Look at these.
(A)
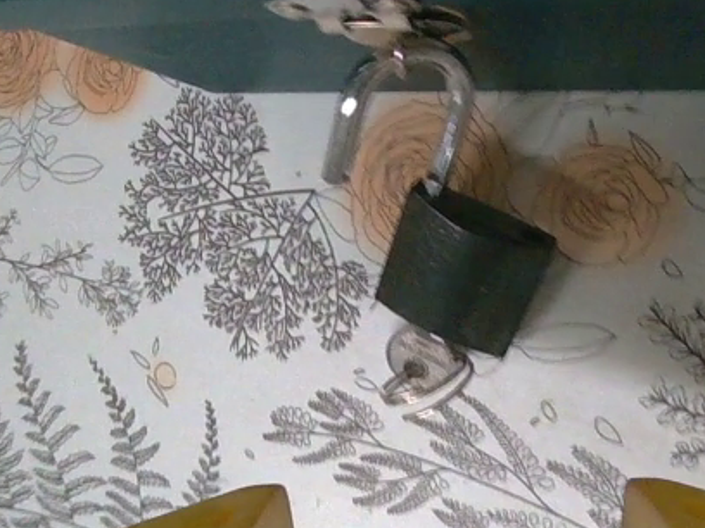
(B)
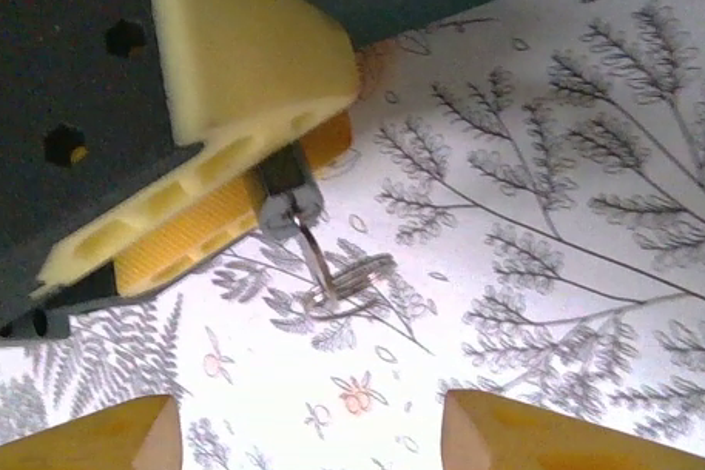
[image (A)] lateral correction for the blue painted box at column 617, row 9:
right
